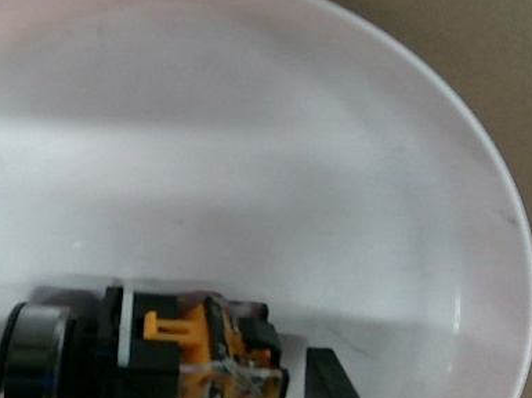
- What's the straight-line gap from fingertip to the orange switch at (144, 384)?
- ~4.8 centimeters
